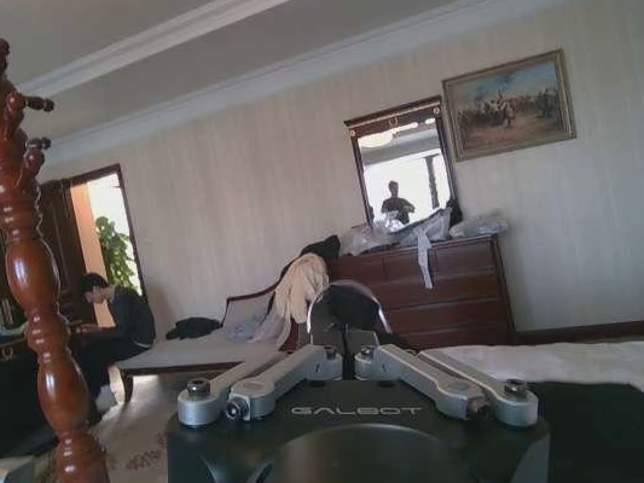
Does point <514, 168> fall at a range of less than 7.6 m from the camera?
yes
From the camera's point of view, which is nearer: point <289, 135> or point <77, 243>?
point <289, 135>
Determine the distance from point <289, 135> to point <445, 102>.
approx. 1.29 m
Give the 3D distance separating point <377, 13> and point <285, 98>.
approx. 1.05 m
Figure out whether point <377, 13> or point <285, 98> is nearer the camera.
point <377, 13>
